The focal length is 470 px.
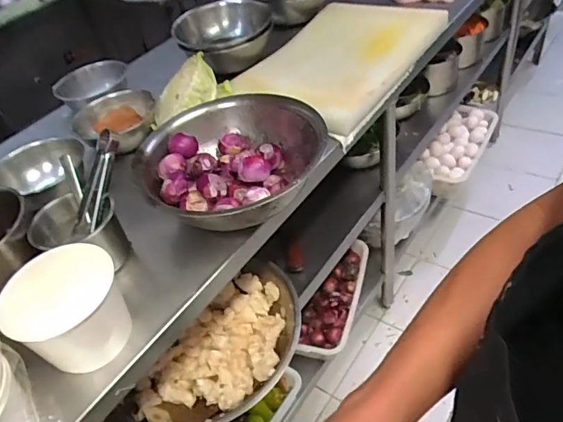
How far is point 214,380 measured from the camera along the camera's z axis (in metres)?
0.822

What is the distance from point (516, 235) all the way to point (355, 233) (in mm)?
772

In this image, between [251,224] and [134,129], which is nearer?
[251,224]

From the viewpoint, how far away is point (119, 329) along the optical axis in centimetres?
57.6

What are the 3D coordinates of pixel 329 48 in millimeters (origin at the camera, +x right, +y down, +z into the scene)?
(105, -363, 1045)

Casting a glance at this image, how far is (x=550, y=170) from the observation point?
6.105ft

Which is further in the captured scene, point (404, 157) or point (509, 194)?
point (509, 194)

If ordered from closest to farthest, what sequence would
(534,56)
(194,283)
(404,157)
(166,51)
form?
1. (194,283)
2. (166,51)
3. (404,157)
4. (534,56)

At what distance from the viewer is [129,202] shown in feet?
2.593

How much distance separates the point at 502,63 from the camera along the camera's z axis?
185.2 cm

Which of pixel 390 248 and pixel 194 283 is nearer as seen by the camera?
pixel 194 283

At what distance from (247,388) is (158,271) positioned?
0.261 m

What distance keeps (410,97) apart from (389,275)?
20.91 inches

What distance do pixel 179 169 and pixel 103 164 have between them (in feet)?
0.370

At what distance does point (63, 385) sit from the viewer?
554mm

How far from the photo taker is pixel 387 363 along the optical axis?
34.6 centimetres

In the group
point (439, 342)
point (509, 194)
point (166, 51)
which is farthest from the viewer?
point (509, 194)

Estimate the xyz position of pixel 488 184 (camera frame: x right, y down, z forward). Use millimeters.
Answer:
(795, -101, 1842)

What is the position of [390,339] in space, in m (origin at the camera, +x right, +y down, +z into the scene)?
(0.338, 0.400, 1.468)

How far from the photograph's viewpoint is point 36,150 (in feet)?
2.701

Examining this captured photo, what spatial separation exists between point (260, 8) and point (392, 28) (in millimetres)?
311

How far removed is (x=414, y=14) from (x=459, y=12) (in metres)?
0.110

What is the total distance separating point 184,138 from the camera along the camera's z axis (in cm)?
74.5
